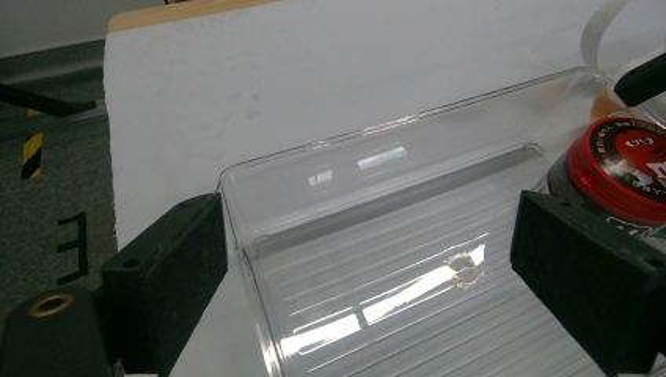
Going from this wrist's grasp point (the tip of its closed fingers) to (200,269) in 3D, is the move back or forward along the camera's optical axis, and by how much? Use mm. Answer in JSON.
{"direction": "back", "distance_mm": 32}

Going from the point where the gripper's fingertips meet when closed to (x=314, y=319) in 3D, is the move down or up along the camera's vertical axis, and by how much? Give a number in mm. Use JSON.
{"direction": "down", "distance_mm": 72}

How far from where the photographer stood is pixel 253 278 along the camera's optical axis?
0.725 feet

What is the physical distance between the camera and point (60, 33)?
3.882ft

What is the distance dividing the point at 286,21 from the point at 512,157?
0.941 ft

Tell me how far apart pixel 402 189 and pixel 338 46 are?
19.3cm

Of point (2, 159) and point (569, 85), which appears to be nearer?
point (569, 85)

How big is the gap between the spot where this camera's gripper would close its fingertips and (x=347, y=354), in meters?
0.121

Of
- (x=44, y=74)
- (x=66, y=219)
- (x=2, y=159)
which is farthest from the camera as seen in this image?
(x=44, y=74)

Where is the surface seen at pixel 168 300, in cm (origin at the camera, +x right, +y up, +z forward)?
(-3.4, -2.3, 6.9)

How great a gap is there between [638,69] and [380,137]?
6.69 inches

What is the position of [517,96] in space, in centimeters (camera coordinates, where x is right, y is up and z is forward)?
(17.8, 8.9, 32.8)

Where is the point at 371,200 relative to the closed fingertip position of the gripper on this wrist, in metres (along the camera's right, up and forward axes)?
(0.019, -0.001, 0.143)

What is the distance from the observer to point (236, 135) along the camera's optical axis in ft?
0.957

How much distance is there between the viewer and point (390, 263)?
22.8 centimetres

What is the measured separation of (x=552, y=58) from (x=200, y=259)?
42.0cm

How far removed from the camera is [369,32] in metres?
0.385

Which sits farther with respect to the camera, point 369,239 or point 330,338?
point 369,239

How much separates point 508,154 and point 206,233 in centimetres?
27.1

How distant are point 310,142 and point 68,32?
1378 mm

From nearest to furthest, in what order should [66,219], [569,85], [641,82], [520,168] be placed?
1. [641,82]
2. [520,168]
3. [569,85]
4. [66,219]

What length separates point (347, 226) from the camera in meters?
0.243

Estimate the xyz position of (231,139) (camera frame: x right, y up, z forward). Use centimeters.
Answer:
(-8.6, 4.2, 28.9)

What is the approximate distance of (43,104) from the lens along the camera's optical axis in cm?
103.2

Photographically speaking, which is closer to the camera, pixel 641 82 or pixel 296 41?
pixel 641 82

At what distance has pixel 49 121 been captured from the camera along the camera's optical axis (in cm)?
109.5

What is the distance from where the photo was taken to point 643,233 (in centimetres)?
17.9
